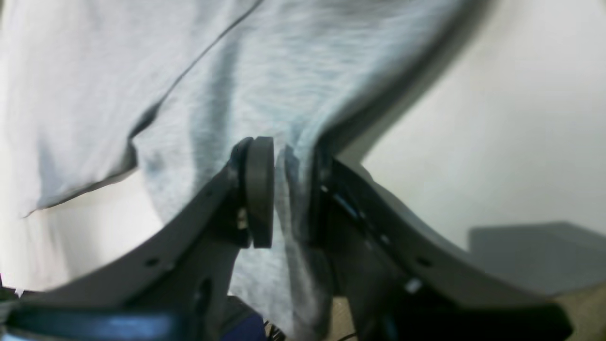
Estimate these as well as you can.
- How far does the camera sit from the surface at [604, 124]? Answer in cm. Number only.
= 7.2
- What depth would a depth sensor at the camera report for the surface at [134, 270]? Answer in cm. Number only.
= 5.3
- How long would a straight line from the surface at [604, 124] to the surface at [134, 270] be? Answer in cm. Number only.
= 12.7
